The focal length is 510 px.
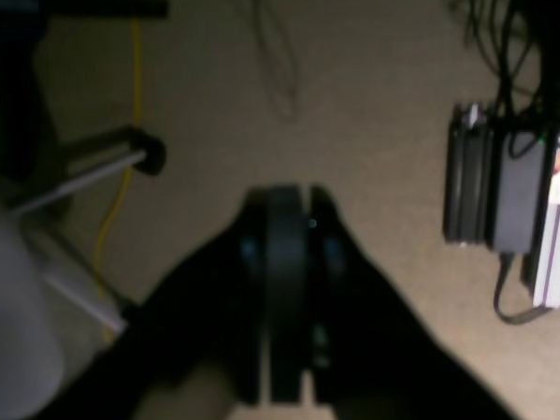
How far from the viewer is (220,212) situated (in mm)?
1106

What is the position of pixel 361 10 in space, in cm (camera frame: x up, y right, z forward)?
(33.5, 13.9, 90.2)

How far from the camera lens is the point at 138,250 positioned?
47.46 inches

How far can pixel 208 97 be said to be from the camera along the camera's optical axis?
1.04 meters

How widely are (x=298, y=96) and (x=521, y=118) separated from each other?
1.283 feet

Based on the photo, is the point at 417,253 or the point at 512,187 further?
the point at 417,253

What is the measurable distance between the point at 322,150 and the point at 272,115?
11.7cm

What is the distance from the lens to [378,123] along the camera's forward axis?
37.04 inches

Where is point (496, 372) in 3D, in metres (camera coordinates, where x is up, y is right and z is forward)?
(-0.332, 0.443, 0.999)

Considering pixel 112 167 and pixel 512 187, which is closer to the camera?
pixel 512 187

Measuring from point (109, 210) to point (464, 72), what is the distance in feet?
2.69

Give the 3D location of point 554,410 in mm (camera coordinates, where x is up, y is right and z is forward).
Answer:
(-404, 557, 978)

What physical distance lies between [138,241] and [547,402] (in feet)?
3.12

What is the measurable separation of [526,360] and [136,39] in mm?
1004

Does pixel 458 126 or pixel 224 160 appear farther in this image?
pixel 224 160

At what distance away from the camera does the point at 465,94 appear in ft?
2.88

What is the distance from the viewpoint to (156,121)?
3.578 ft

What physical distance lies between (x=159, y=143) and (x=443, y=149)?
0.57 metres

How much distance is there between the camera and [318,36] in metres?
0.94

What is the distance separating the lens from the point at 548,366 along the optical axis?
3.145 feet

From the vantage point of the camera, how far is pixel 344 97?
94.9 centimetres
